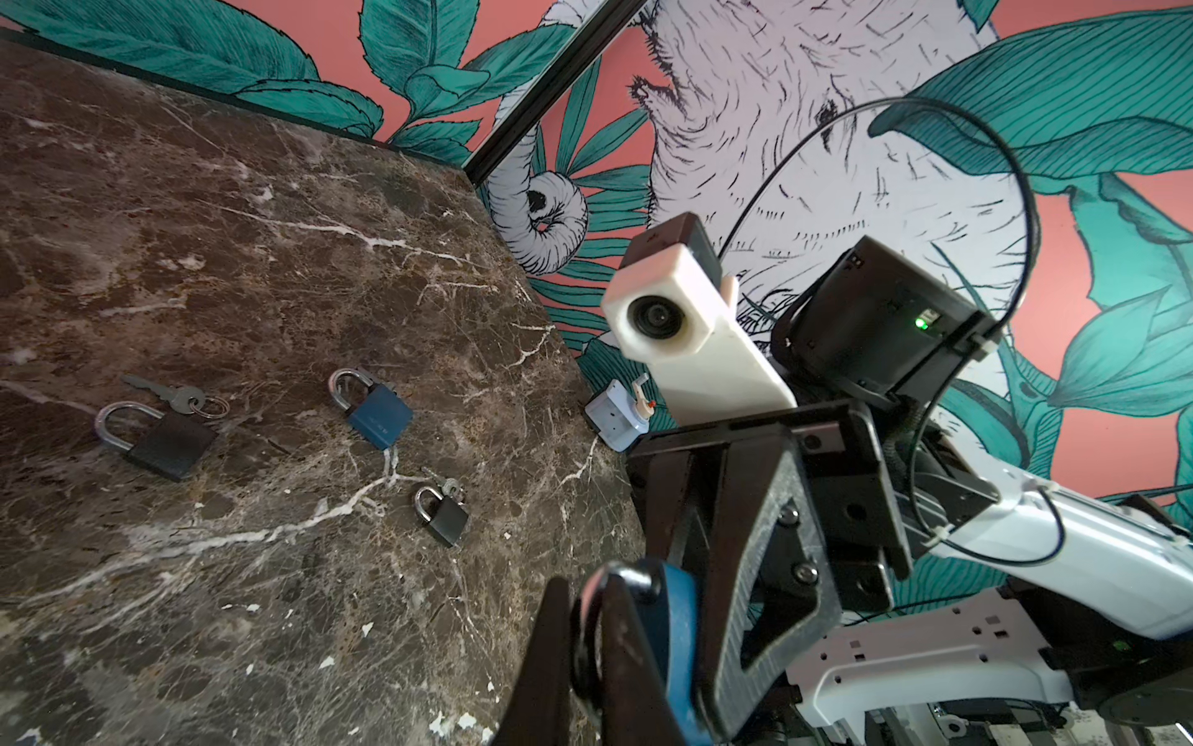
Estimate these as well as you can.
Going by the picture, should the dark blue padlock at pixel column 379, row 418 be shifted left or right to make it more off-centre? Left
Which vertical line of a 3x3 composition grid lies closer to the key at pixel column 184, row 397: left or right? Left
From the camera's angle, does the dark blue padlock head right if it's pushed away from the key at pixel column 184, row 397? Yes
